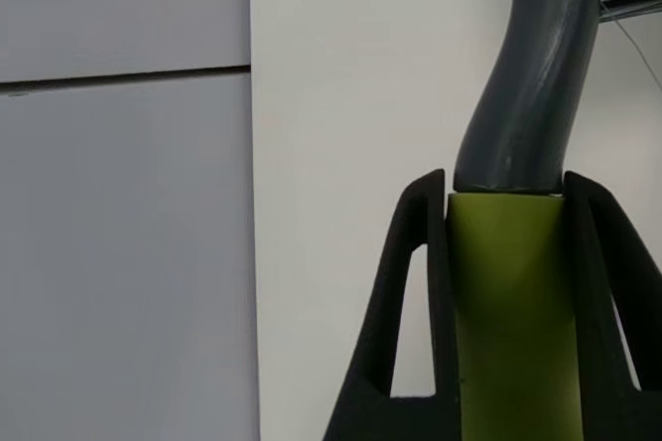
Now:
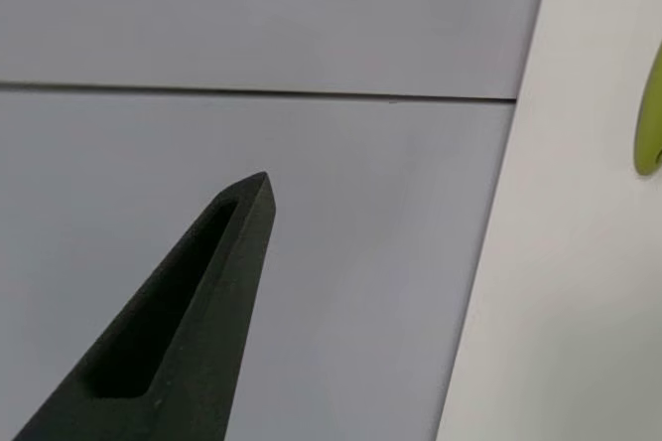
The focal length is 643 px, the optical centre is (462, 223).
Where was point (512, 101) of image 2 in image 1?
[245, 69]
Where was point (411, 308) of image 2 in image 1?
[172, 377]
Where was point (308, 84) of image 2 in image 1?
out of view
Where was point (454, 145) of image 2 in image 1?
[171, 138]
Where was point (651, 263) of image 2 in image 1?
hidden
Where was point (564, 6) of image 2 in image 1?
out of view
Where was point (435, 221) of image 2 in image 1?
[173, 251]
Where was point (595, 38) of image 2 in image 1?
out of view
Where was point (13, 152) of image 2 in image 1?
out of view
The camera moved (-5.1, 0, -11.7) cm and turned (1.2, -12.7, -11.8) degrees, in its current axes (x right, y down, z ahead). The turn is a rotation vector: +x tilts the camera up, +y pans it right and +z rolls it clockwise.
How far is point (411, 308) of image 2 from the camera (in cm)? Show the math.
In image 1: (172, 377)
Lens distortion: small
Corrected for the turn = (172, 377) rotated by (-1.2, 12.7, 11.8) degrees = (304, 335)
Parallax in x = 304 - 411 = -107 px
Pixels from centre = 304 - 462 = -158 px
Depth = (focal length * move right - pixels from centre * move ahead) / parallax = (643 * (-5.1) - (-158) * (-11.7)) / (-107) = (-3279.3 - 1848.6) / (-107) = -5127.9 / (-107) = 47.9 cm
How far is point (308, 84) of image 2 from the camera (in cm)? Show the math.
In image 1: out of view, so can't triangulate
Depth by eye ≈ 35.5 cm
